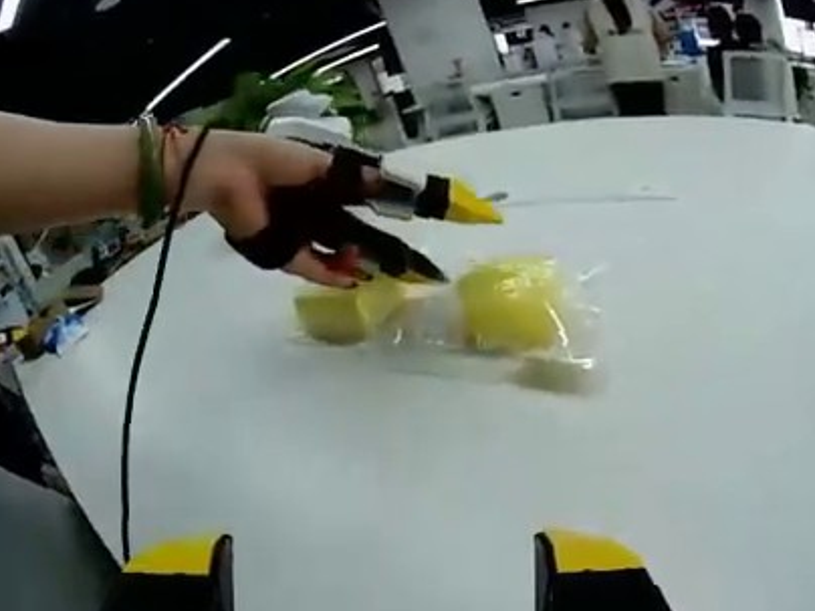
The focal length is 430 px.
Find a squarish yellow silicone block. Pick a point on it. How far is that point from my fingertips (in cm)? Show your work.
Where the fingertips would meet: at (417, 526), depth ≈ 12.8 cm
Squarish yellow silicone block: at (341, 317), depth ≈ 37.5 cm
Ahead = object depth − fingertip depth = 37.5 − 12.8 = 24.7 cm
Right of the fingertips ≈ -4.7 cm
Down from the fingertips ≈ -8.6 cm
Total distance = √(ahead² + right² + down²) = √(24.7² + (-4.7)² + (-8.6)²) = 26.6 cm
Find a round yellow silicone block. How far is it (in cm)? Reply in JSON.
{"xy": [511, 297], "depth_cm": 27.8}
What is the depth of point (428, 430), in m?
0.259
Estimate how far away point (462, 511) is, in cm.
20.4
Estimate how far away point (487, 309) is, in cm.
28.6
